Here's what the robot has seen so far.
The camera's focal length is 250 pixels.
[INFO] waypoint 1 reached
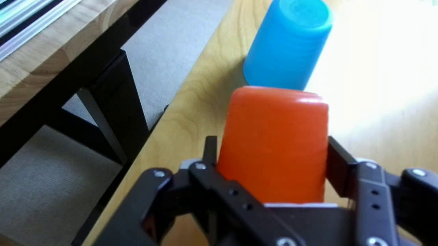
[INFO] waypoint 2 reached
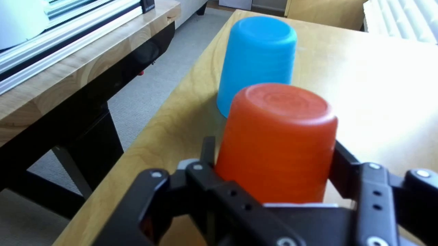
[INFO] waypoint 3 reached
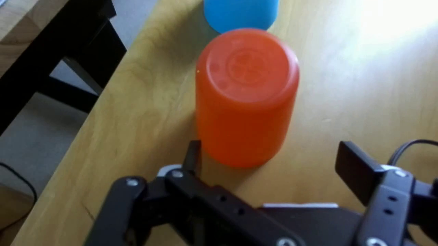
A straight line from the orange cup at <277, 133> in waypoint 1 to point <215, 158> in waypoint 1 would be 35 millimeters long.
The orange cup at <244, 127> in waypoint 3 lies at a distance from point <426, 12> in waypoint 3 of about 246 millimeters.
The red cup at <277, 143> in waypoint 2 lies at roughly 120 millimeters from the camera.
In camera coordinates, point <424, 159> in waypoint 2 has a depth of 226 millimeters.
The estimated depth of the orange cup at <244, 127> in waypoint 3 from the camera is 136 millimeters.
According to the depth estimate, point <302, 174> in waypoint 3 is 193 millimeters from the camera.
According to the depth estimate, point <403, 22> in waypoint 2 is 791 millimeters from the camera.
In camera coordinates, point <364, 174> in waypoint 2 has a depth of 115 millimeters.
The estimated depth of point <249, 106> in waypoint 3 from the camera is 123 millimeters.
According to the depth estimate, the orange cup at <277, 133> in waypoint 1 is 134 millimeters from the camera.
